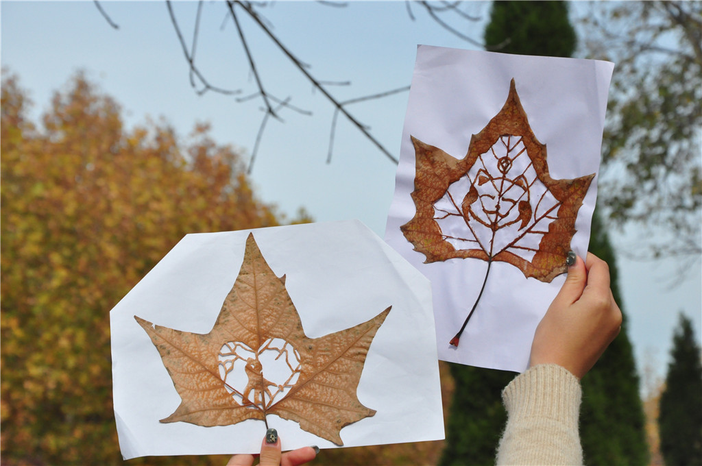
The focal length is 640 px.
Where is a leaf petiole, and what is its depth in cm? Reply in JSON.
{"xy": [475, 305], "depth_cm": 63.8}
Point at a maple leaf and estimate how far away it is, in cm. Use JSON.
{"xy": [495, 201], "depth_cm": 63.5}
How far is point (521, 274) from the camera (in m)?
0.634
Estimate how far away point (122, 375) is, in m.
0.612
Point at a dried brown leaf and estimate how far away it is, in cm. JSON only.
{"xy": [257, 344], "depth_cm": 61.1}
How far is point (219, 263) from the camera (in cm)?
62.8
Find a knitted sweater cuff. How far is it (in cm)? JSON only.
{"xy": [544, 395], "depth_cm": 55.5}
